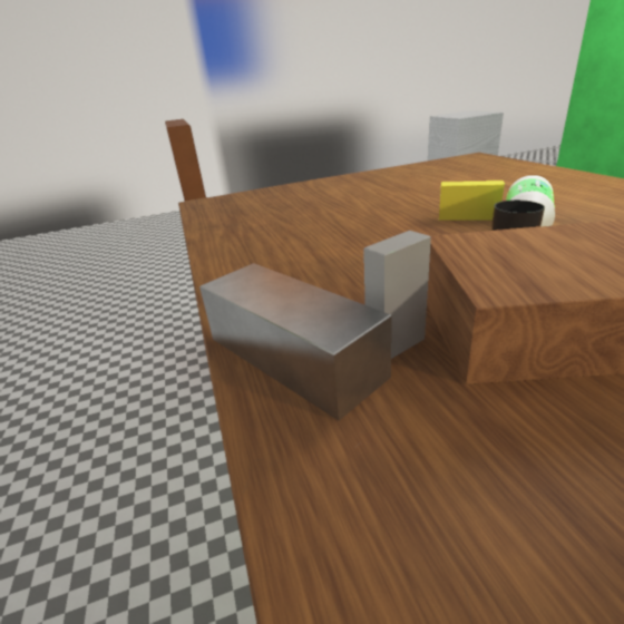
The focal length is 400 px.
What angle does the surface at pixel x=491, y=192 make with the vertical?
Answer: around 0 deg
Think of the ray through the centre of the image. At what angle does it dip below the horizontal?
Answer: around 30 deg
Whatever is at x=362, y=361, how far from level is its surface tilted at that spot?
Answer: around 90 deg
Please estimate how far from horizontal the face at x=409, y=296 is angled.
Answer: around 90 deg
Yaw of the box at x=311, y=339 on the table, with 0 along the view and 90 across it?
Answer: around 42 deg
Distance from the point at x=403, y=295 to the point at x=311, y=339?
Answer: around 9 centimetres
